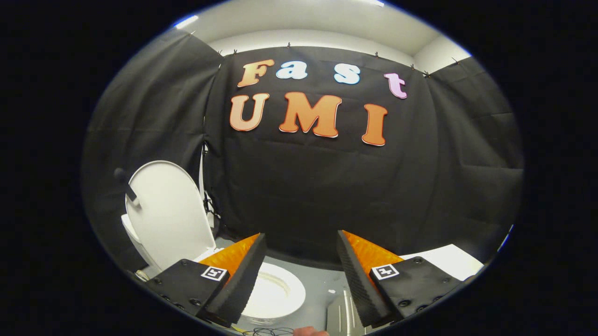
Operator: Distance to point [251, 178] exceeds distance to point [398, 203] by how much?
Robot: 8 inches
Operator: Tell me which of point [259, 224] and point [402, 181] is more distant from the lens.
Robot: point [259, 224]
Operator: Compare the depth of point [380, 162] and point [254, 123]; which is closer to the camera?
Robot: point [380, 162]
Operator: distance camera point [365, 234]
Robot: 38 inches
